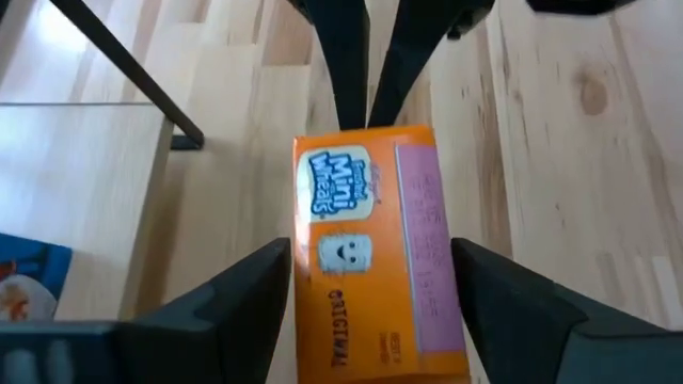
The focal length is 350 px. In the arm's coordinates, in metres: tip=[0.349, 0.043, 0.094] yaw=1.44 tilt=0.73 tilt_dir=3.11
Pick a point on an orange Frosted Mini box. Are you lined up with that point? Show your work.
Orange Frosted Mini box: pixel (378, 308)
Where the gripper would land if lowered straight down: (375, 255)
Error right in the picture ≈ 0.000 m
Error up in the picture ≈ -0.017 m
Picture right, in the arm's axes = (cos(yaw), sin(yaw)) = (cos(1.44), sin(1.44)) = (0.130, 0.991)
Picture up, in the arm's axes = (-sin(yaw), cos(yaw)) = (-0.991, 0.130)
Move = error right × picture right + error up × picture up = 0.000 × (0.130, 0.991) + (-0.017) × (-0.991, 0.130) = (0.017, -0.002) m
New position = tip + move = (0.349, 0.043) + (0.017, -0.002) = (0.366, 0.041) m
Length of the move = √(0.017² + (-0.002)²) = 0.017 m
Lined up (within 0.02 m)? 0.017 < 0.02, so yes
